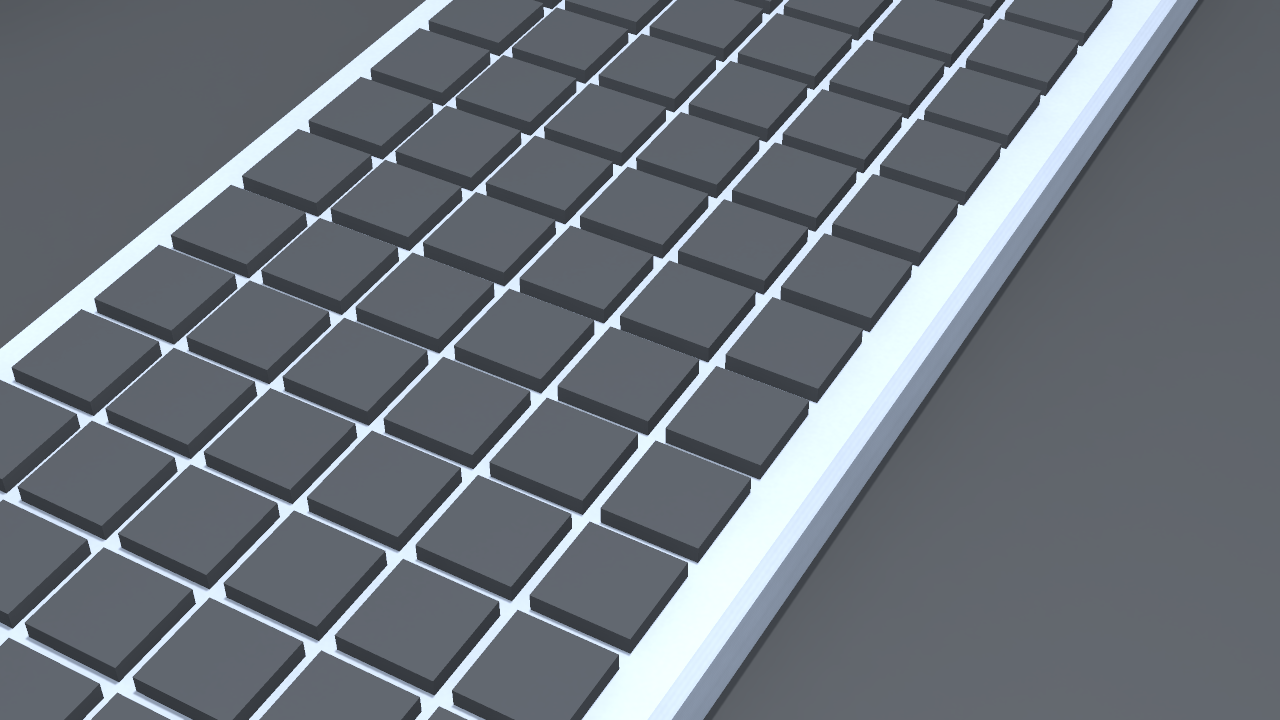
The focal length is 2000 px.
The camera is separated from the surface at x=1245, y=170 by 374 mm.
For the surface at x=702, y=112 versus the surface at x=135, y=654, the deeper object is the surface at x=702, y=112.
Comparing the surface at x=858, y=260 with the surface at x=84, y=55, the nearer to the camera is the surface at x=858, y=260.
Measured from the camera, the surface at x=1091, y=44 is 381 mm away.
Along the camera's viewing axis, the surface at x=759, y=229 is 335 mm out.
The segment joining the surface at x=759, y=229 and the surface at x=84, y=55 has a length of 156 mm.
